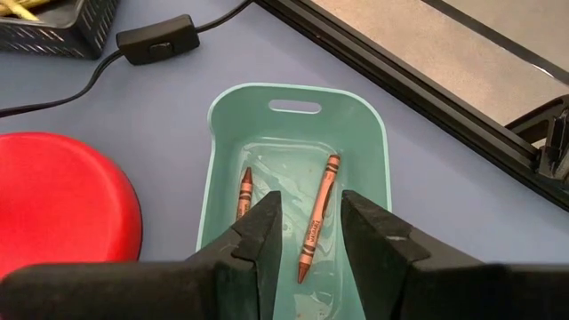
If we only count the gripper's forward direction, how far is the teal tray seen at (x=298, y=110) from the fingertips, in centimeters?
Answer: 10 cm
